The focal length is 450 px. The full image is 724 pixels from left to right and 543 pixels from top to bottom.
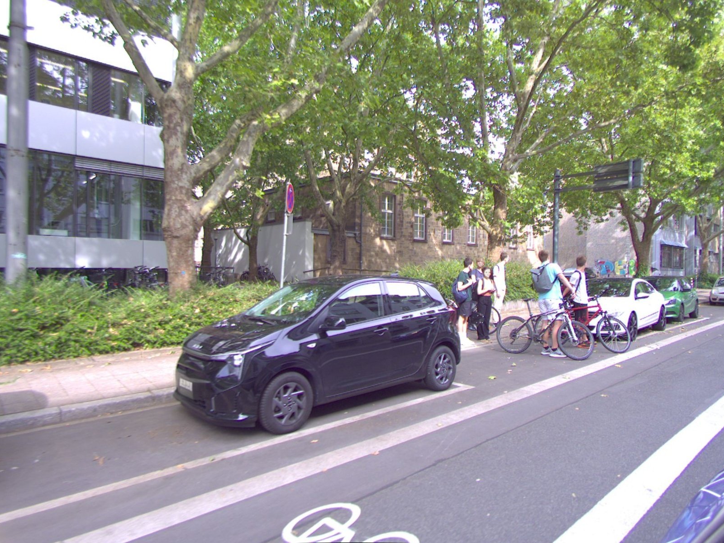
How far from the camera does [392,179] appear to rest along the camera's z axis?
32.8 m

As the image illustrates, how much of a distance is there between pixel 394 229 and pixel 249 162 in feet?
82.2

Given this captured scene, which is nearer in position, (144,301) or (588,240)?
(144,301)

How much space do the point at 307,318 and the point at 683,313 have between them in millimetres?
13995

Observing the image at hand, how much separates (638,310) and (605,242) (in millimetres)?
38842

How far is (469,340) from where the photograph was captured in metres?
9.72

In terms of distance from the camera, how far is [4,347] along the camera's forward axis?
6017 mm

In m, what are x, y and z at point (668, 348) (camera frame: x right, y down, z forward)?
(5.98, 1.45, 8.88)

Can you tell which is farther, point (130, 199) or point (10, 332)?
point (130, 199)

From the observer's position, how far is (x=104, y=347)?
677cm

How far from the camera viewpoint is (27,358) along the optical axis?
6.14m

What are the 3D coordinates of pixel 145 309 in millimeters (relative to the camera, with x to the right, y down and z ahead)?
(-3649, 614, 7534)

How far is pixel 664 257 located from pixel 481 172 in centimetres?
3589

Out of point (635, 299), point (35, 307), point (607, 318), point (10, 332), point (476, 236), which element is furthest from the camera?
point (476, 236)

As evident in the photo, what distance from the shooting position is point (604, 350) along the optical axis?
8624 millimetres

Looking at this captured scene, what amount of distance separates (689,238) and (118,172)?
53.0 meters

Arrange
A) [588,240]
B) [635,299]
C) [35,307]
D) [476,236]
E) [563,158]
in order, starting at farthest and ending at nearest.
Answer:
[588,240] > [476,236] > [563,158] > [635,299] > [35,307]

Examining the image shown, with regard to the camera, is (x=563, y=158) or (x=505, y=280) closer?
(x=505, y=280)

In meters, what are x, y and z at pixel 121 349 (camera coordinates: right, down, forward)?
(-3.75, 1.17, 6.98)

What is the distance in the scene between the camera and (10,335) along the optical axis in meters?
5.96

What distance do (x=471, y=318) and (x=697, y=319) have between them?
373 inches

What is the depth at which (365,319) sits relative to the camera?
5.70 m

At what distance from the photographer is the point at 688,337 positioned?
10269mm
